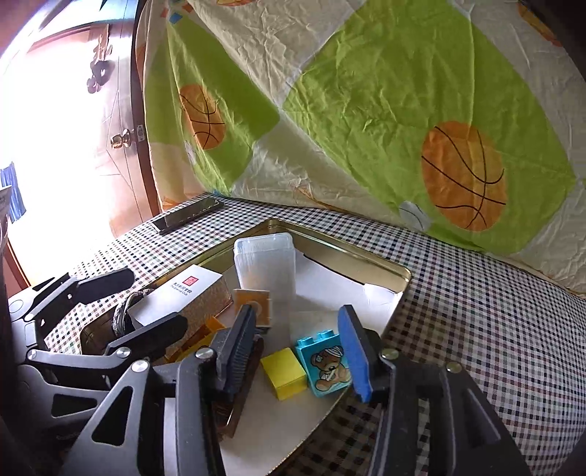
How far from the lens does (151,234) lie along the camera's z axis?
0.383 meters

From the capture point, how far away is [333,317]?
0.707ft

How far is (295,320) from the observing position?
21.1cm

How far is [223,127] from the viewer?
39.8 cm

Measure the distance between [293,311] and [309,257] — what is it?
0.273 ft

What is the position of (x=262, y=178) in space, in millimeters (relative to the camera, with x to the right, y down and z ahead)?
(-66, -147, 431)

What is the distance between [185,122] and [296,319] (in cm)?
50.1

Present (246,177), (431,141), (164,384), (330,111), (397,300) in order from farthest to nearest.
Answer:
(246,177) → (330,111) → (431,141) → (397,300) → (164,384)

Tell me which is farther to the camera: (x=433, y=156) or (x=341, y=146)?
(x=341, y=146)

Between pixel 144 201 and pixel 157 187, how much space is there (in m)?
0.141

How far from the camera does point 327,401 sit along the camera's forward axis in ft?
0.477

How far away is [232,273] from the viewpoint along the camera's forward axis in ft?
0.848

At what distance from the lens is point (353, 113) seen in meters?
0.278

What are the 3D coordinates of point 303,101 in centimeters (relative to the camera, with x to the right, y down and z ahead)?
(1.3, -24.2, 30.3)

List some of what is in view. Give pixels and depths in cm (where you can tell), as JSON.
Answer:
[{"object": "wooden door", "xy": [110, 121]}, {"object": "gold metal tray", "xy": [399, 273], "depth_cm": 20.4}, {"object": "teal bear brick", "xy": [326, 363], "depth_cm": 13.8}, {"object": "red seal", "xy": [191, 281]}, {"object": "yellow cube", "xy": [284, 374], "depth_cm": 14.1}, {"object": "black phone", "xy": [189, 216], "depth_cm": 42.4}]

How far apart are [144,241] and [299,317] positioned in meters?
0.336

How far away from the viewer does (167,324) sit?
0.108m

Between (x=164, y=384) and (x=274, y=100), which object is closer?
(x=164, y=384)
